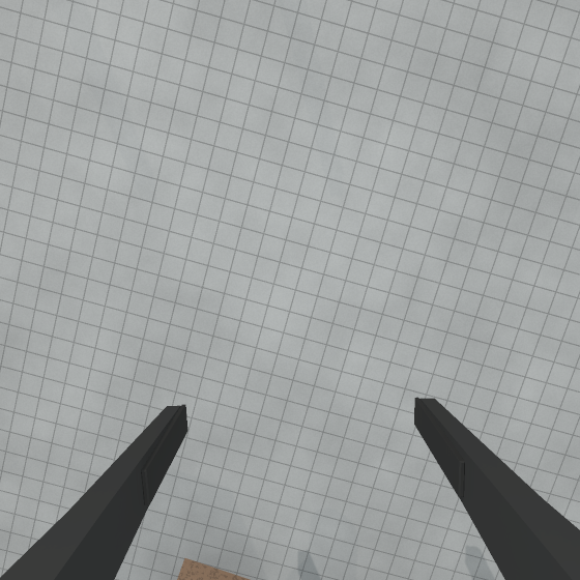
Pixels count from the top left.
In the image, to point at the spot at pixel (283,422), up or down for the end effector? down
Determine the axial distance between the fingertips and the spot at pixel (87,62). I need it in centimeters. 7.6
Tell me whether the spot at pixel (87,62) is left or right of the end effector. left
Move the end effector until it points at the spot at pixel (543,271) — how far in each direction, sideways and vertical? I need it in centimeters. right 12.7 and up 4.5
